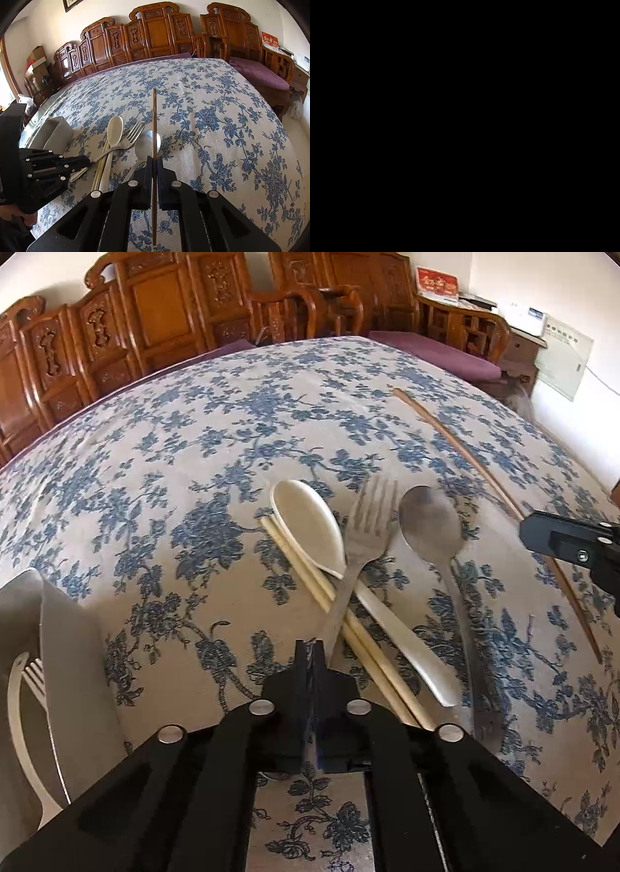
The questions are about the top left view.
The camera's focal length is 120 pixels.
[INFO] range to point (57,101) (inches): 21
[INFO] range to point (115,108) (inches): 12
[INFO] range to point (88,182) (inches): 6
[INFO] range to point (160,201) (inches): 3
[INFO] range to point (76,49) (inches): 42
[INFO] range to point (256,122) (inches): 7
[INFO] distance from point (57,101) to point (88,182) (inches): 26
